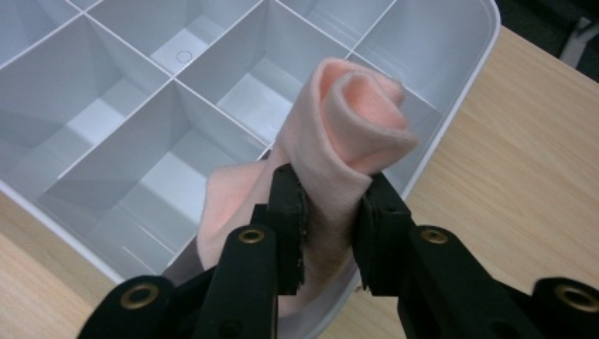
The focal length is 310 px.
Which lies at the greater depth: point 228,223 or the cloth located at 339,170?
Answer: point 228,223
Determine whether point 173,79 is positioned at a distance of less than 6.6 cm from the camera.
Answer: no
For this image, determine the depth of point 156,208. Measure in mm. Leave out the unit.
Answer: 185
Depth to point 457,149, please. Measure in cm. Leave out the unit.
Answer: 23.6
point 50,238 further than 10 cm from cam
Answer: yes
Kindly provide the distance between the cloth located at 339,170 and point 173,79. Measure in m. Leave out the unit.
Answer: 0.118
